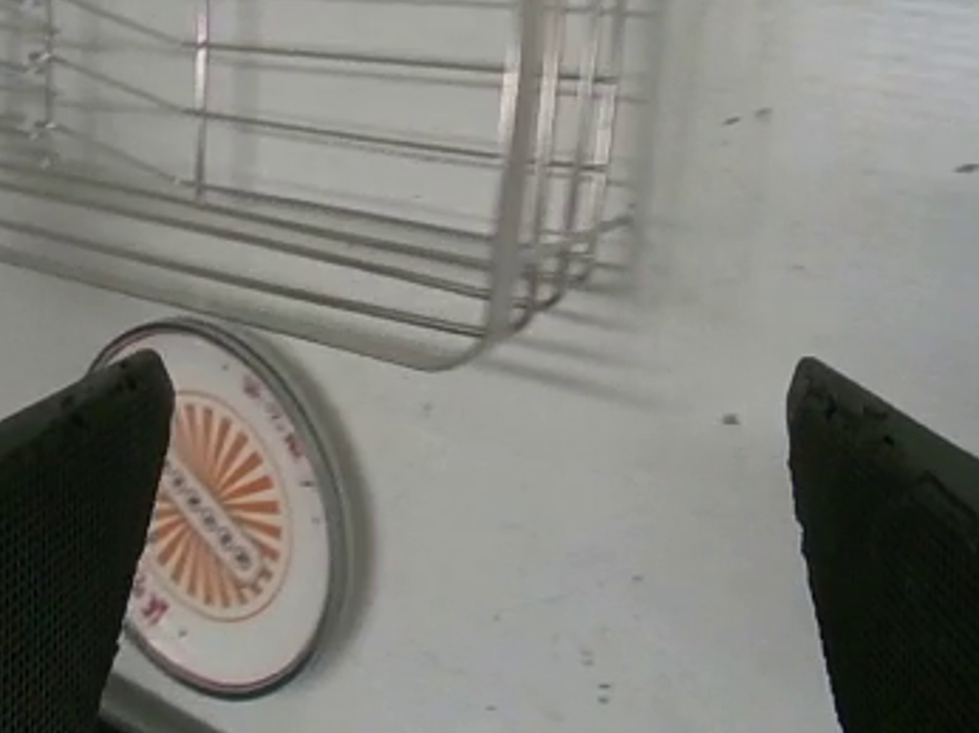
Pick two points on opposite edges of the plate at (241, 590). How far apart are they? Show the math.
True span ≈ 17.3 cm
Edge pixels: (208, 324), (252, 695)
Span in pixels = √((252 − 208)² + (695 − 324)²) = 374 px
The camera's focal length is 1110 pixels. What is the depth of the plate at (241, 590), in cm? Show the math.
Depth = focal length × true span / span in pixels = 1110 × 17.3 / 374 = 51.3 cm
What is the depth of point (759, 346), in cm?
38.2
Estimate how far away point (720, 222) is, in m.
0.384
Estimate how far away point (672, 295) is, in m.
0.397
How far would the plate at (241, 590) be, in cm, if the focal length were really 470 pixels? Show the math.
Depth = focal length × true span / span in pixels = 470 × 17.3 / 374 = 21.7 cm
